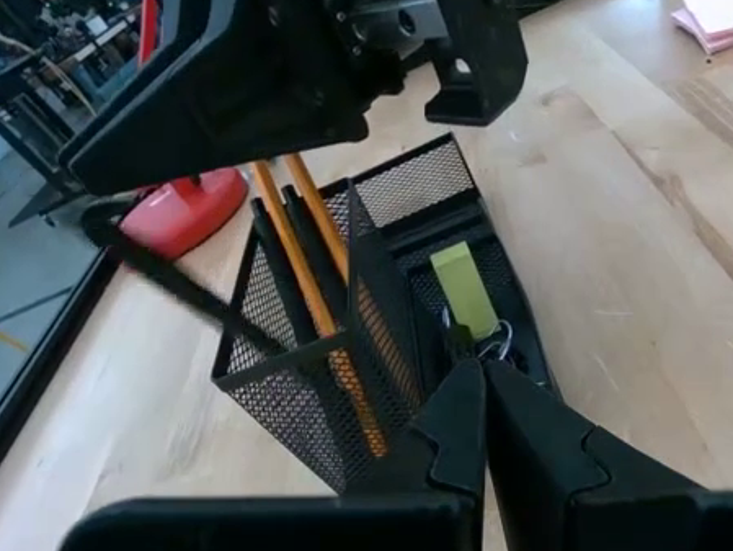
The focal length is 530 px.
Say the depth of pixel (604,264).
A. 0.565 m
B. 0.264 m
B

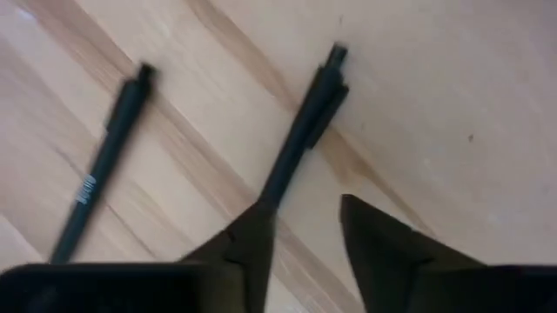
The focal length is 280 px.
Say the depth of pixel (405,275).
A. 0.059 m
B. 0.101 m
A

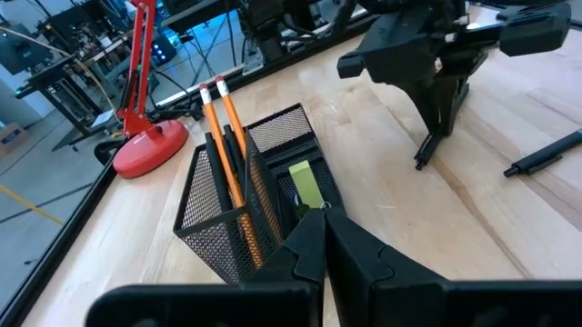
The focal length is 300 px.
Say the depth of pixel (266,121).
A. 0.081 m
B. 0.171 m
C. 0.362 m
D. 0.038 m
C

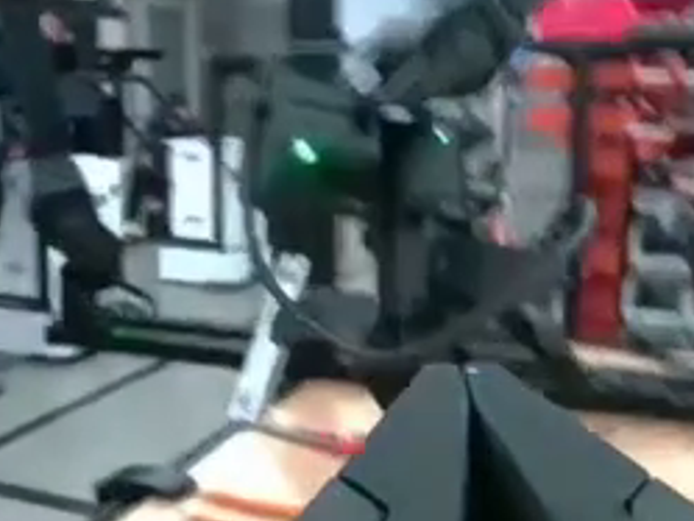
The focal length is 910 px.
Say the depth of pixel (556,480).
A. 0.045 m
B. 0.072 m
B

